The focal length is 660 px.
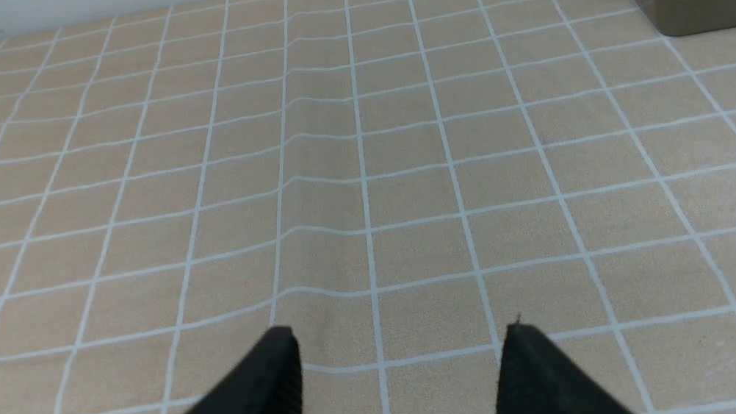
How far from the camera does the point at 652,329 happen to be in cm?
26.6

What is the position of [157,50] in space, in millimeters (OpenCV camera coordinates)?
(-160, -119, 511)

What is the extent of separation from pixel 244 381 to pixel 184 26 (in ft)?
1.597

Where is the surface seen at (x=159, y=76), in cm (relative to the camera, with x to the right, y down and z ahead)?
(-15.0, -9.4, 48.3)

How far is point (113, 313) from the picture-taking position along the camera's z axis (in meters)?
0.323

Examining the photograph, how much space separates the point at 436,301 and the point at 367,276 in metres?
0.037

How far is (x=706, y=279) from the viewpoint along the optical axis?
10.93 inches

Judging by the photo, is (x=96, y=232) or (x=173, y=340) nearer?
(x=173, y=340)

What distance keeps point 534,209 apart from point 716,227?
0.081 meters

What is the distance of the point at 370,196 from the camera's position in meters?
0.352

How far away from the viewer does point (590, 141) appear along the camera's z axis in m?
0.353

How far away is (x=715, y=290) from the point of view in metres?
0.273

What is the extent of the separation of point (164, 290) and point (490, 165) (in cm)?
17.9

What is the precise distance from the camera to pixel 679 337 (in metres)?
0.261

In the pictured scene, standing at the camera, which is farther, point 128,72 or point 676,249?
point 128,72

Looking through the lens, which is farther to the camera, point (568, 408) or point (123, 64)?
point (123, 64)

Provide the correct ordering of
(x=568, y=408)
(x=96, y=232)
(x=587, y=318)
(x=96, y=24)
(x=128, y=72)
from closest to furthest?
(x=568, y=408) < (x=587, y=318) < (x=96, y=232) < (x=128, y=72) < (x=96, y=24)

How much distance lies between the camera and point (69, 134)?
1.464 feet

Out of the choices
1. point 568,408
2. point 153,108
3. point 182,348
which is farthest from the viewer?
point 153,108

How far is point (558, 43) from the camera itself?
425 mm

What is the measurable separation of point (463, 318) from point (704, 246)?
0.367 feet

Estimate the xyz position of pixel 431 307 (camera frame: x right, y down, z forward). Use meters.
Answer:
(0.028, 0.045, 0.292)

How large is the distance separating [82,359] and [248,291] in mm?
79
